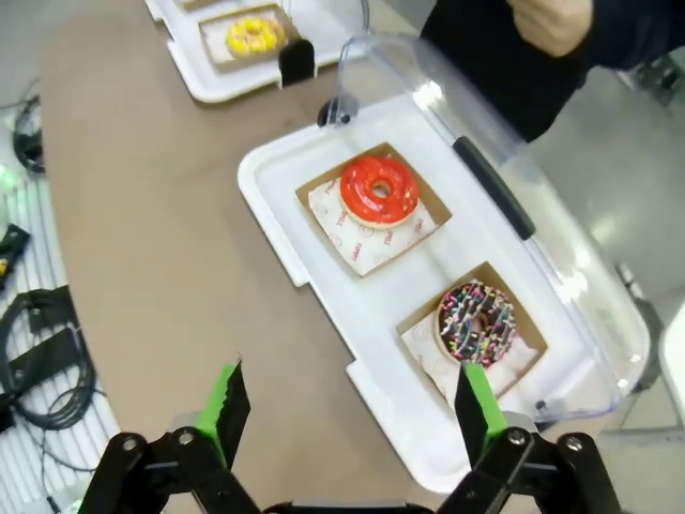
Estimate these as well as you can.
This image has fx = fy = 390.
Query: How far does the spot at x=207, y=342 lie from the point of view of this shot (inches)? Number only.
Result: 15.7
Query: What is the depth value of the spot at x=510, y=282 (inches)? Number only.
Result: 18.1
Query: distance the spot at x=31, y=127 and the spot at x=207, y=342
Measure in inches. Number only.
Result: 26.6
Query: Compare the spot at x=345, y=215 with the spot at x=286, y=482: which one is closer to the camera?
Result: spot at x=286, y=482
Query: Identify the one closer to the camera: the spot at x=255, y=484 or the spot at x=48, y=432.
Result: spot at x=255, y=484
